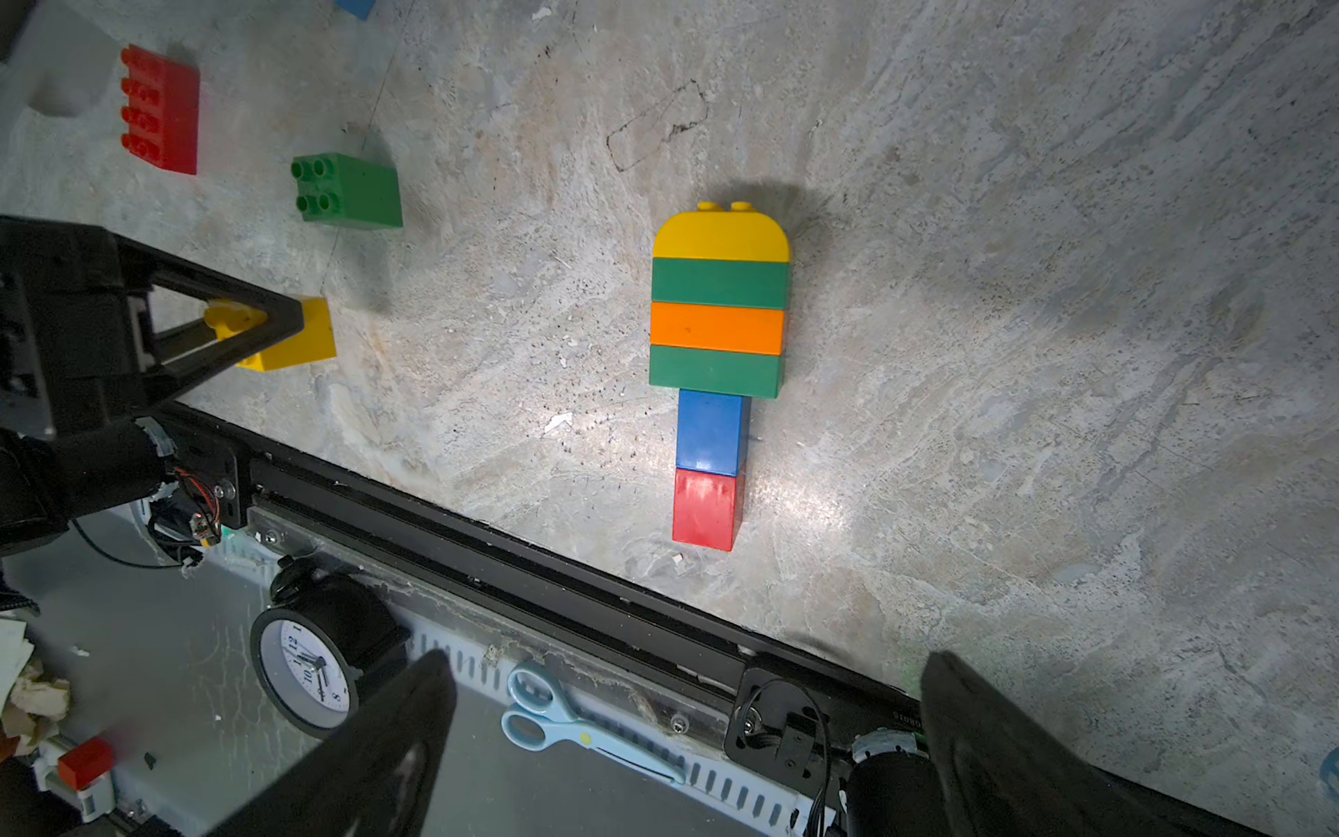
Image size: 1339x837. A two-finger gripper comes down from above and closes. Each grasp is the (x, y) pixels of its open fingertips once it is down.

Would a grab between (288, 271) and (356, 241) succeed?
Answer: No

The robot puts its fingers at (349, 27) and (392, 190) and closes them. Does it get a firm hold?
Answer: No

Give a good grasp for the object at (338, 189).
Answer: [[340, 124], [387, 272]]

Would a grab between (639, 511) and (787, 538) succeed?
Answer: No

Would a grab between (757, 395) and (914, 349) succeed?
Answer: No

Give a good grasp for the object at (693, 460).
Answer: [[644, 372], [803, 389]]

